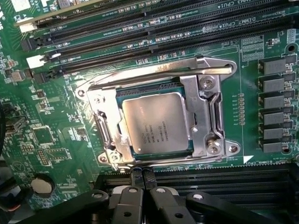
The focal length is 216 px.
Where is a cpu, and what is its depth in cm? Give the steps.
Position in the image: (158, 124)
Edges: (127, 129), (187, 120)
Size in the image = √((187 - 127)² + (129 - 120)²) = 61 px
Actual size ≈ 4.0 cm
Depth = focal length · actual size / size in the image = 216 · 4.0 / 61 = 14.2 cm
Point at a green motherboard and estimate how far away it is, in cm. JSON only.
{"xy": [54, 133], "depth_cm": 17.1}
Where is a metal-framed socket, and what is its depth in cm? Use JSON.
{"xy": [203, 97], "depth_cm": 13.1}
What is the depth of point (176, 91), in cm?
13.1
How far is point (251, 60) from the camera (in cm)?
12.1
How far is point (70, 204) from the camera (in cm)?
8.8
